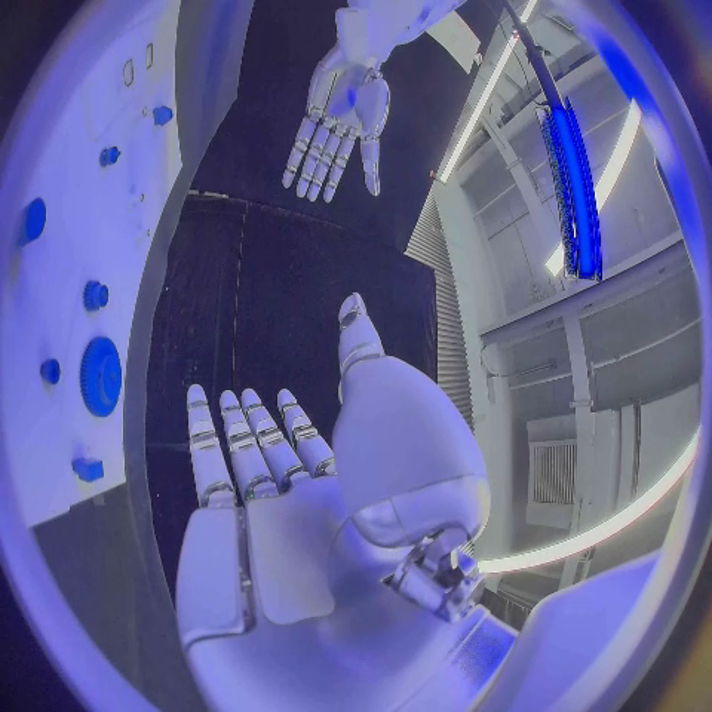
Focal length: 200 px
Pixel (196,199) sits 60 centimetres from the camera.
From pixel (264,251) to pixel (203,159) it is 45 centimetres.
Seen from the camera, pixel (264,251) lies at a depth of 73 centimetres.
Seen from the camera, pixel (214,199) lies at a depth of 65 centimetres.
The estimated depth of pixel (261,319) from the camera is 69 centimetres.
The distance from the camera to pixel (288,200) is 79 centimetres.
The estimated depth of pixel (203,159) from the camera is 55 centimetres.
